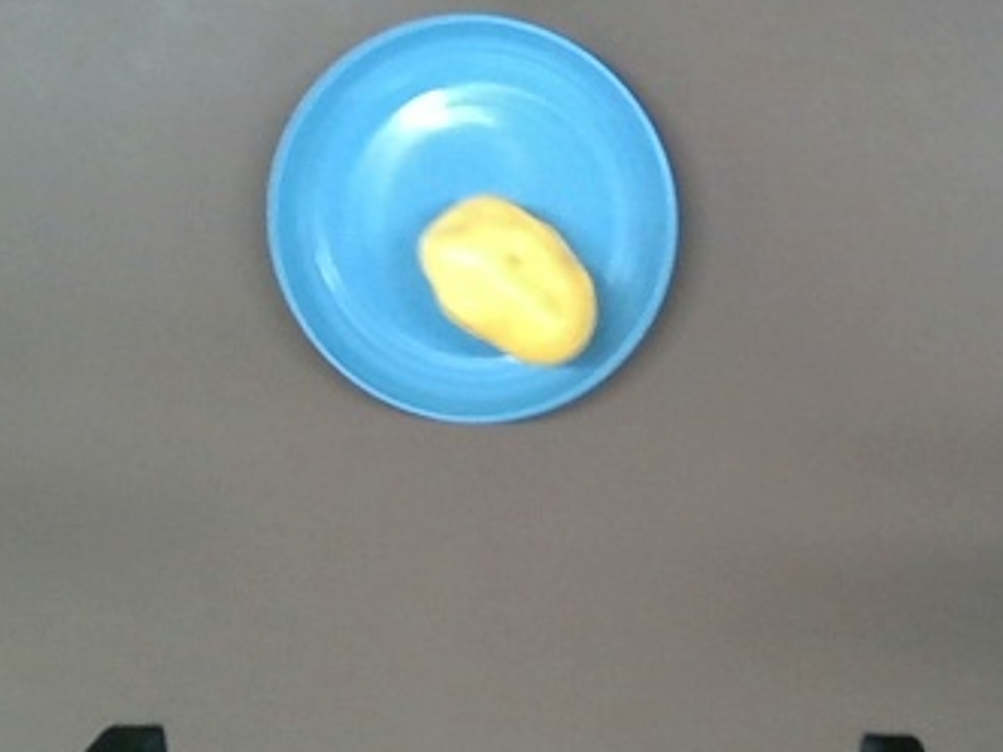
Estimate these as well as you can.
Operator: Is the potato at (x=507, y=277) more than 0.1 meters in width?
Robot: No
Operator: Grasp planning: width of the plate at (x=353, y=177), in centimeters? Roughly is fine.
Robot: 20
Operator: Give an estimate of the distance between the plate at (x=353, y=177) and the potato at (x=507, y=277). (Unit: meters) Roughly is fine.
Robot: 0.10
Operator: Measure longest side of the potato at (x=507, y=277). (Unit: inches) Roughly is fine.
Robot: 4
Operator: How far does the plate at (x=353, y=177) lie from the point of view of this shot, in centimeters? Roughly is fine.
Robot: 59
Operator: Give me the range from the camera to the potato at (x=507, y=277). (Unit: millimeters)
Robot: 549
